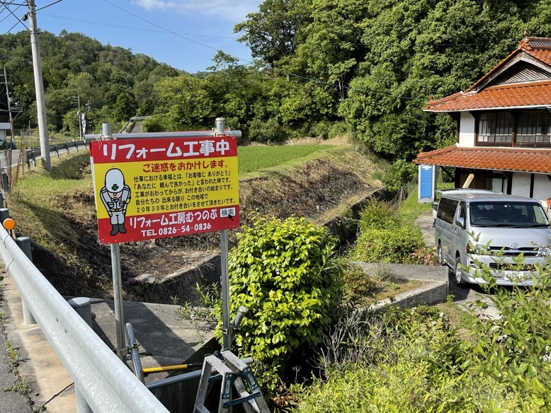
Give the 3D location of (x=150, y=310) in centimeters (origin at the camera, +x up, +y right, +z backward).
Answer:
(-103, -124, -471)

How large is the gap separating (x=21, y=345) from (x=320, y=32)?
113 ft

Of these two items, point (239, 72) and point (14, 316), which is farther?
point (239, 72)

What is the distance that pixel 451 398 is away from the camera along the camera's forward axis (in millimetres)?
3496

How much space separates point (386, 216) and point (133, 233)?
1302cm

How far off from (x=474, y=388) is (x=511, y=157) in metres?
17.2

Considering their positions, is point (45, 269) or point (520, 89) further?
point (520, 89)

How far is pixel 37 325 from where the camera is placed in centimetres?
405

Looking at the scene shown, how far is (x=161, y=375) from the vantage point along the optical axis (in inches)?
139

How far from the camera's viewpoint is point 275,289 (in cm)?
510

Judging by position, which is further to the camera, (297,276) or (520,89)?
(520,89)

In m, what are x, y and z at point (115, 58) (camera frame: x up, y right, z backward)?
(23.52, -25.36, -76.02)

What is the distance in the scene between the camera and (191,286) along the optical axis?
32.7ft

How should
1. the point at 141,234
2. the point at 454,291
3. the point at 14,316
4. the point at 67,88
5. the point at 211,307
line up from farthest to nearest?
the point at 67,88, the point at 454,291, the point at 211,307, the point at 14,316, the point at 141,234

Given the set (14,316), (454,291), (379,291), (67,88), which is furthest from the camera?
(67,88)

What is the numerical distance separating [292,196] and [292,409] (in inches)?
621

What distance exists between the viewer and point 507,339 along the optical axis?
11.3 feet

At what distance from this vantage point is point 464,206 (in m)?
11.8

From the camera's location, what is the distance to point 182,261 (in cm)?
1065

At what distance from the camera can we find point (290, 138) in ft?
124

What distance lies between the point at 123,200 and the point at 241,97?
3670cm

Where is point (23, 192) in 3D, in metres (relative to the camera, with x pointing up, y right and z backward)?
(0.34, -5.90, -11.03)

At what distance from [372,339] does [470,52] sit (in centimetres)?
2677
